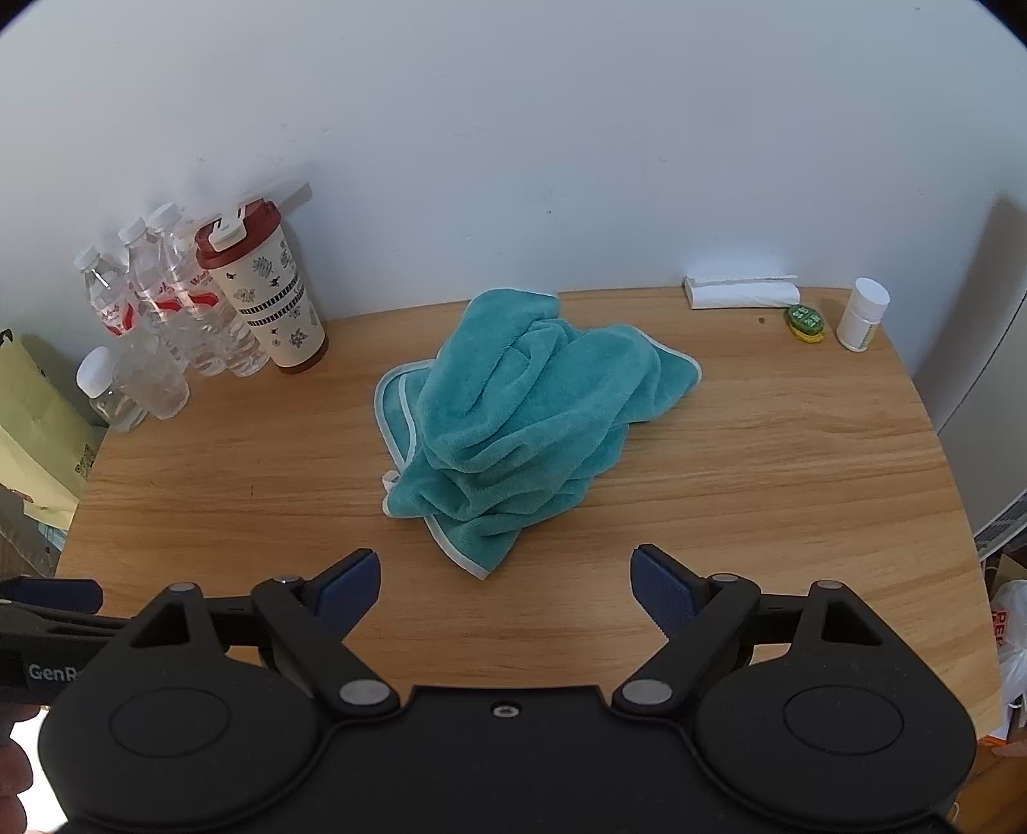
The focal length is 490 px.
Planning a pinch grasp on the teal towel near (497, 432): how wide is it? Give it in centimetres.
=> 19.7
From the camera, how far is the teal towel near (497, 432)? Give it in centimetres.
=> 32.5
